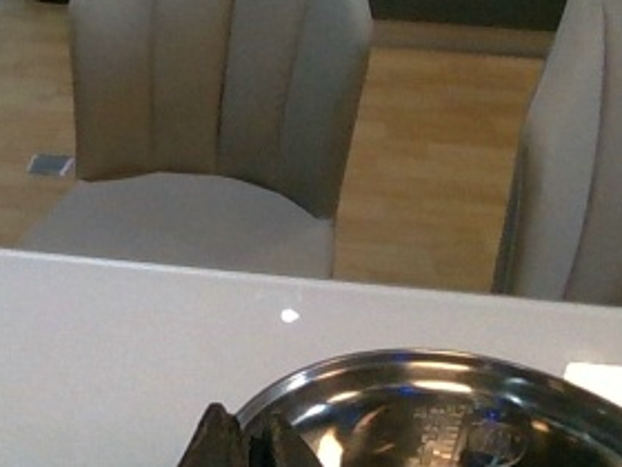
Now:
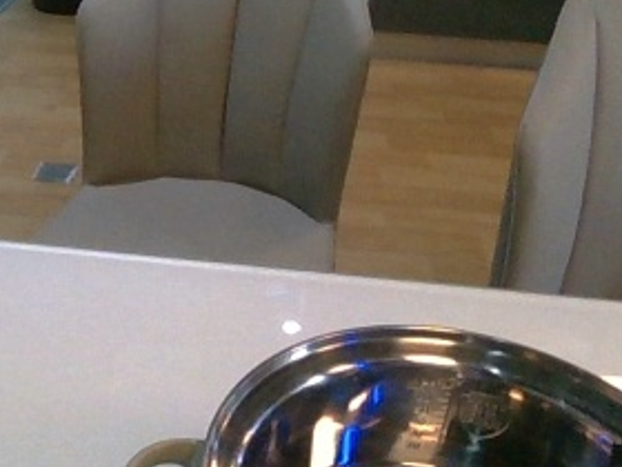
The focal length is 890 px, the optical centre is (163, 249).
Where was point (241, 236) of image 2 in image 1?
[237, 233]
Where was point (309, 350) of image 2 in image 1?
[311, 377]
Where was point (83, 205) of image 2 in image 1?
[76, 202]
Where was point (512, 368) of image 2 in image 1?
[532, 396]
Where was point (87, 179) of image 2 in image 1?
[80, 174]
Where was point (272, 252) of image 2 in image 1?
[269, 249]
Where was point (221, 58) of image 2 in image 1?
[216, 51]
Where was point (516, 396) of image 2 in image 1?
[541, 429]
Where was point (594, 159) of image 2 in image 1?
[601, 155]
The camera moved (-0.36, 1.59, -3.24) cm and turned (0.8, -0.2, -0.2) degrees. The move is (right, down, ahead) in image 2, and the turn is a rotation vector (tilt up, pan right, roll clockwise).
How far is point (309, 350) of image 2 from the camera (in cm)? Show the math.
In image 1: (311, 377)
Lens distortion: small
Without the rotation = (311, 377) rotated by (-0.8, 0.2, 0.2) degrees = (314, 390)
Disparity in y = 390 − 350 = 40 px
Pixels from centre = 390 − 249 = 141 px
Depth = (focal length × move down − pixels from centre × move ahead) ÷ disparity = (890 × 1.59 − 141 × (-3.24)) ÷ 40 = (1415.1 − (-456.84)) ÷ 40 = 1871.94 ÷ 40 = 46.8 cm
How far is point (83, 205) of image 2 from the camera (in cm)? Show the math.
In image 1: (76, 202)
Lens distortion: small
Without the rotation = (76, 202) rotated by (-0.8, 0.2, 0.2) degrees = (79, 214)
Disparity in y = 214 − 205 = 9 px, too small to triangulate
Depth ≈ 152.9 cm
